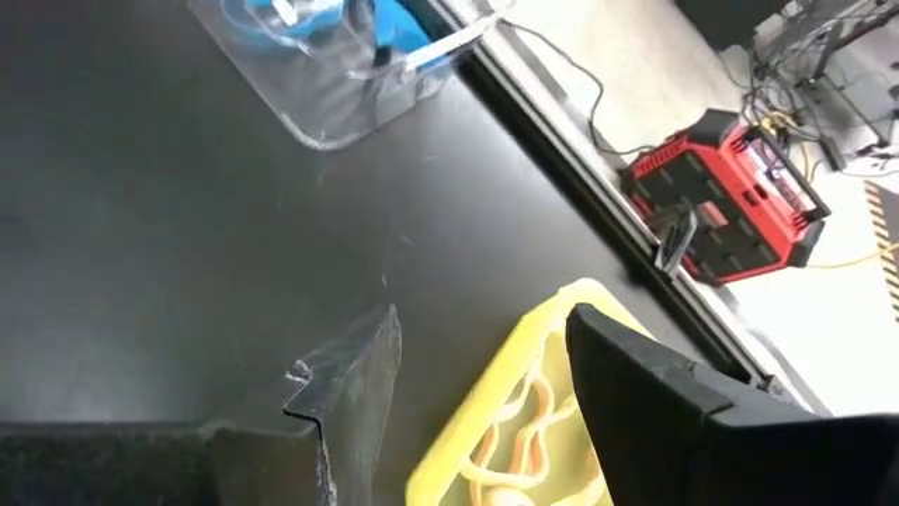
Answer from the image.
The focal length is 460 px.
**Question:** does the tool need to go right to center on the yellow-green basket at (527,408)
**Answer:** Yes.

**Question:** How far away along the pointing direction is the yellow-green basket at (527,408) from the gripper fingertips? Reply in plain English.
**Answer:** The fingertips would come level with the yellow-green basket at (527,408) after a forward move of 6.7 in.

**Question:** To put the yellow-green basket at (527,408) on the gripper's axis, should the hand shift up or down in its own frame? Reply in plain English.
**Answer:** In the end effector's frame, the vertical direction toward the yellow-green basket at (527,408) is down.

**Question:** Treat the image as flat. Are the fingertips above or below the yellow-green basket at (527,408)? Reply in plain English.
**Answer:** The fingertips appear above the yellow-green basket at (527,408) in the image.

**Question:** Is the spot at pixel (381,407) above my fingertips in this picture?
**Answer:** No.

